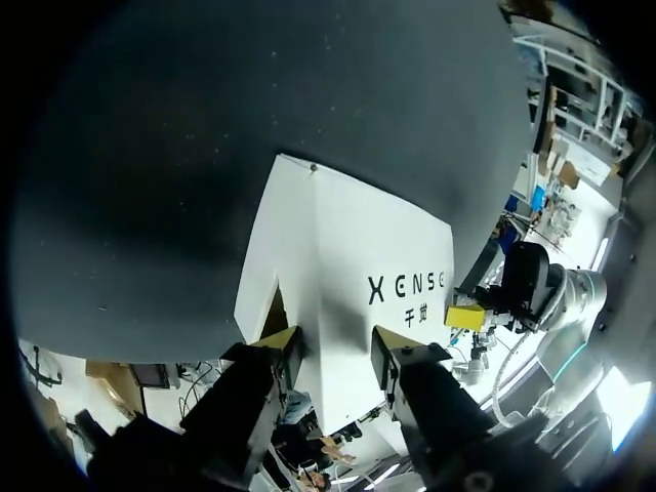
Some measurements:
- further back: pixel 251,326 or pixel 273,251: pixel 251,326
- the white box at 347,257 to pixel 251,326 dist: 9 centimetres
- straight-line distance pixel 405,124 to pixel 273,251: 15 centimetres
